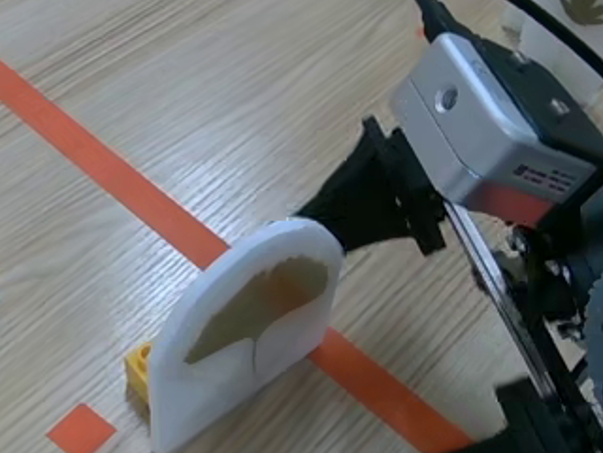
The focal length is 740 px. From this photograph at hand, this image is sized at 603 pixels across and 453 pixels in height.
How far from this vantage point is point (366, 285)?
0.36 meters

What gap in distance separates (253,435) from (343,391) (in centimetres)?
4.5

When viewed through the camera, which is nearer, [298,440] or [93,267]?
[298,440]

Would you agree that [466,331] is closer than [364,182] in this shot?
No

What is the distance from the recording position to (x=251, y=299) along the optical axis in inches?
10.17

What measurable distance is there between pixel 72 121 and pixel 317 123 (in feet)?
0.44

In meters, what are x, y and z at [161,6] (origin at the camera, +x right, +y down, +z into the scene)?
(-0.088, -0.137, 0.464)

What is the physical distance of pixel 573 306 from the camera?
0.786 ft

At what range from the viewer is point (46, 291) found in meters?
0.33

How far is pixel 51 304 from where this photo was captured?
1.071 feet

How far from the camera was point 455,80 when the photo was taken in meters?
0.22

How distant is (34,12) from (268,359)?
279 millimetres

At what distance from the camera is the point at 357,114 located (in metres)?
0.43

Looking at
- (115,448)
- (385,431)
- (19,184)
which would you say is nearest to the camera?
(115,448)

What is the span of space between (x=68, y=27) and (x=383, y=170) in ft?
0.82

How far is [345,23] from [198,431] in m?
0.29

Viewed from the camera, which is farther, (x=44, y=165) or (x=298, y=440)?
(x=44, y=165)

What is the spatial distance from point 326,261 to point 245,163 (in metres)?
0.13

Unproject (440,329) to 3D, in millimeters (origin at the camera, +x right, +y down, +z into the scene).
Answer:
(63, 48, 348)

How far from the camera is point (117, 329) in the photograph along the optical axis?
0.32 m

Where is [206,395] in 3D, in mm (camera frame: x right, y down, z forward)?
(-37, 66, 283)

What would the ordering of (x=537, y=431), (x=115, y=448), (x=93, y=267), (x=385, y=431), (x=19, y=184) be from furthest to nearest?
(x=19, y=184)
(x=93, y=267)
(x=385, y=431)
(x=115, y=448)
(x=537, y=431)

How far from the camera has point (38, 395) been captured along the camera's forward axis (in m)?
0.30
